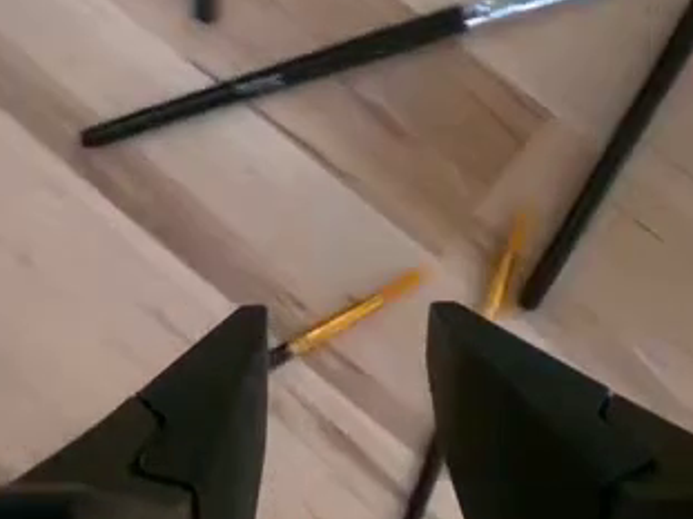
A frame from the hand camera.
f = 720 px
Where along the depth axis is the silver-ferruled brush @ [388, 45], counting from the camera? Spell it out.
One hundred seventy-one millimetres.
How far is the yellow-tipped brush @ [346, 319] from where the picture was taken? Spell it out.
One hundred eighty-six millimetres.
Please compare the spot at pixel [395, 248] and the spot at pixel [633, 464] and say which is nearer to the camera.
The spot at pixel [633, 464].
